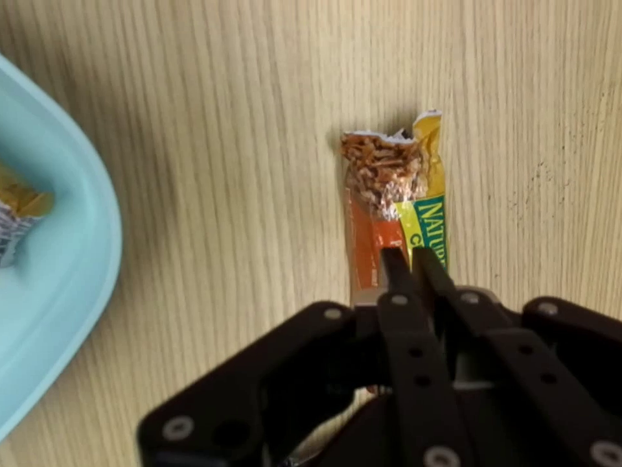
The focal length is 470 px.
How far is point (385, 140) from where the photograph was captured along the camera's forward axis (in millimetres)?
195

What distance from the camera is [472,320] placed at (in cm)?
11.3

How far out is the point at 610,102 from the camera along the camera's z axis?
23.4cm

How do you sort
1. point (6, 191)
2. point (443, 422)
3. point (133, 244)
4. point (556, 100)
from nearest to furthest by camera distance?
point (443, 422), point (6, 191), point (133, 244), point (556, 100)

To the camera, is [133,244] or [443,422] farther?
[133,244]

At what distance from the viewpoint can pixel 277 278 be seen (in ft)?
0.736

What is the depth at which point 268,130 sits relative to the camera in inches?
8.14

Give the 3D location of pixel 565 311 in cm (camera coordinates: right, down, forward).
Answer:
(6.4, 1.9, 11.7)

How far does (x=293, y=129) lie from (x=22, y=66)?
10.7 cm

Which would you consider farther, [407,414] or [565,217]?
[565,217]

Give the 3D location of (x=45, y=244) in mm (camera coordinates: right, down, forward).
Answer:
(-109, 5, 198)

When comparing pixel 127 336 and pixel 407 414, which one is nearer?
pixel 407 414

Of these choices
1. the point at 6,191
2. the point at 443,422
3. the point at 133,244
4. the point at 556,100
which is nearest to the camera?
the point at 443,422

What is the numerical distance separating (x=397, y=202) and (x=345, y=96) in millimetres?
53

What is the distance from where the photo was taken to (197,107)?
199 millimetres

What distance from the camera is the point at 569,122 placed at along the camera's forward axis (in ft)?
0.765

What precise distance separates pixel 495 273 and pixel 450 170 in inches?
2.47

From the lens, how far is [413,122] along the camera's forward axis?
21.8 cm

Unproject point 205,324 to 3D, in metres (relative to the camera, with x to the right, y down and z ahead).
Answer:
(-0.049, 0.043, 0.223)

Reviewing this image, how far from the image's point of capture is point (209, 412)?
0.088 m

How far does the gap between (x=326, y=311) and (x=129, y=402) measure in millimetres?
149

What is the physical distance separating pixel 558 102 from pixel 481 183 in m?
0.055

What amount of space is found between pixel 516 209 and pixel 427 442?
195 millimetres
